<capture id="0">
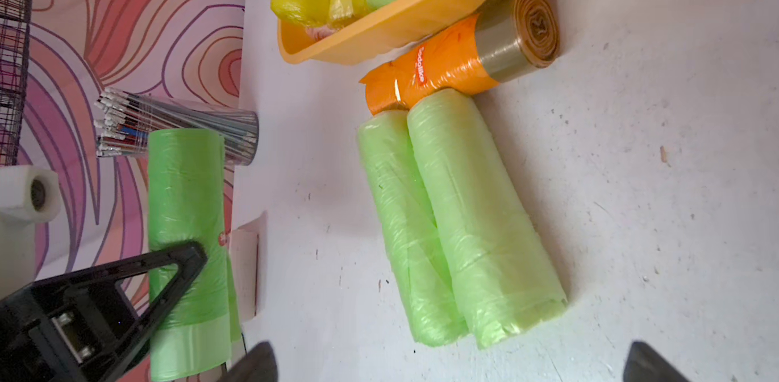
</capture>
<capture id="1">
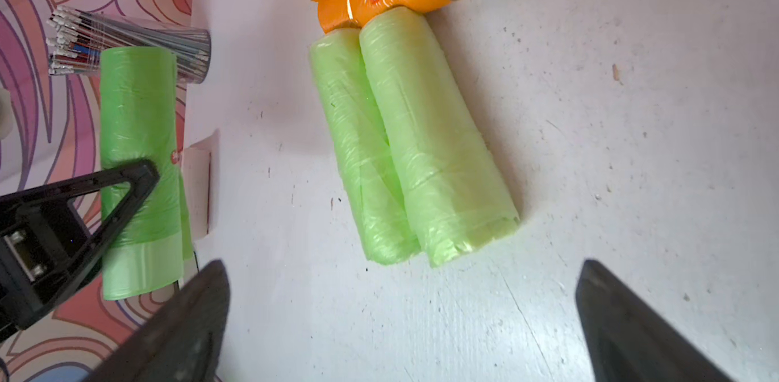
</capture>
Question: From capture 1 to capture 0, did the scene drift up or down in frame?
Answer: Down.

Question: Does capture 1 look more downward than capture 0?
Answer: Yes.

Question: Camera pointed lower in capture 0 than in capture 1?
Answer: No.

